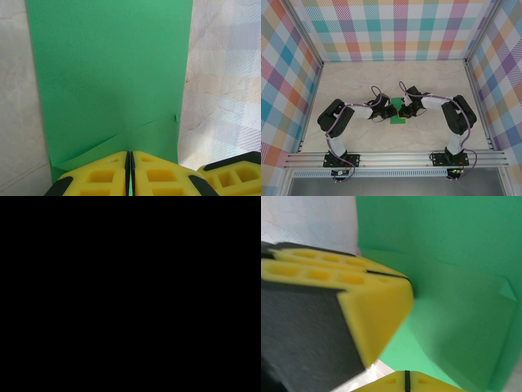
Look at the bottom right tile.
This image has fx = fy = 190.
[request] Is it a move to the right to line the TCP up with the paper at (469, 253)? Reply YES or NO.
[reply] YES
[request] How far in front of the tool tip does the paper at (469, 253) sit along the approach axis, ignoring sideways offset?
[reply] 6 mm or so.
